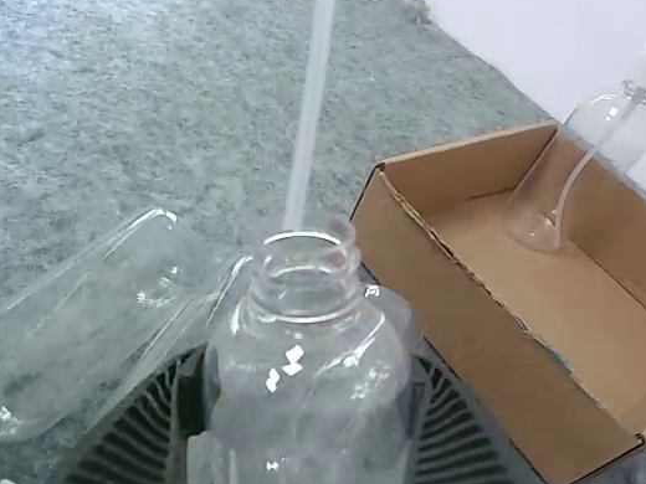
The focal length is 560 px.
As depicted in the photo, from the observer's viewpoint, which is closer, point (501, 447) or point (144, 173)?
point (501, 447)

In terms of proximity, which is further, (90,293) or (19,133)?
(19,133)

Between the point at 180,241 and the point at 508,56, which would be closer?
the point at 180,241

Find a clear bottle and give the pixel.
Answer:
[308,410]

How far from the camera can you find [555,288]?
1.074 ft

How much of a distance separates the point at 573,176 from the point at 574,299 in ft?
0.230

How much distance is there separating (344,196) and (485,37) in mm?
288

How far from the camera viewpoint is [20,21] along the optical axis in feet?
1.141

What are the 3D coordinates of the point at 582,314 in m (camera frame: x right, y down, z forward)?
(0.145, 0.041, 0.318)

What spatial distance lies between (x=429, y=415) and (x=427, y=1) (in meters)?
0.533

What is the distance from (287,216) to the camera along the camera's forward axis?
0.300 m

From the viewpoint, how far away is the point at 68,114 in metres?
0.303

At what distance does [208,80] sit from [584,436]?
0.964 feet

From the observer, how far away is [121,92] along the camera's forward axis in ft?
1.084

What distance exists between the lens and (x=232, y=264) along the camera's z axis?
0.870 ft

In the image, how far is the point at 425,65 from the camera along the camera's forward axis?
1.589 ft

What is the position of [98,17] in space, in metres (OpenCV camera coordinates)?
(-0.152, -0.152, 0.379)

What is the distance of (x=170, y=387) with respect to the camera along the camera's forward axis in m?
0.109
